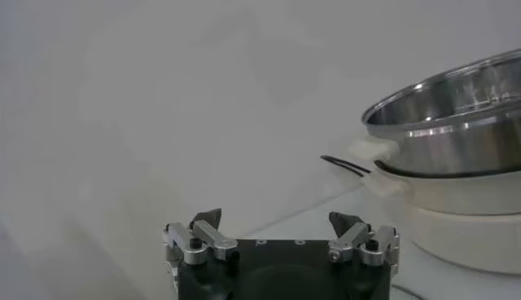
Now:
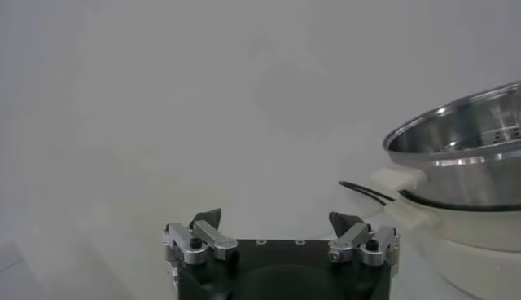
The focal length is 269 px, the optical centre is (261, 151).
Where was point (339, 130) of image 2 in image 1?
[321, 106]
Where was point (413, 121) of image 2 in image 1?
[391, 96]
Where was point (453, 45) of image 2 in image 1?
[433, 22]
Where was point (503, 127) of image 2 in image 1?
[476, 102]
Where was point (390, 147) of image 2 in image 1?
[368, 121]
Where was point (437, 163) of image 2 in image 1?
[410, 134]
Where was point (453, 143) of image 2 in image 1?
[428, 118]
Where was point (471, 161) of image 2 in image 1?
[441, 130]
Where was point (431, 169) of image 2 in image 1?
[404, 140]
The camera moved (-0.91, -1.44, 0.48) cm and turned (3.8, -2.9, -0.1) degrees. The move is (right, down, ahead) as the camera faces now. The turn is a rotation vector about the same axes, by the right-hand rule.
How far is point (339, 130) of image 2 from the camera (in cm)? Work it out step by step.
Match in image 1: (321, 106)
Lens distortion: small
With the camera's turn undone = (321, 106) rotated by (-3.8, 2.9, 0.1) degrees = (335, 124)
Shift in y = 124 − 130 = -6 px, too small to triangulate
Depth ≈ 63.0 cm
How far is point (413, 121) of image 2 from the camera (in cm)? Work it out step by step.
Match in image 1: (391, 96)
Lens distortion: small
With the camera's turn undone = (391, 96) rotated by (-3.8, 2.9, 0.1) degrees = (407, 113)
Shift in y = 113 − 121 = -8 px, too small to triangulate
Depth ≈ 50.1 cm
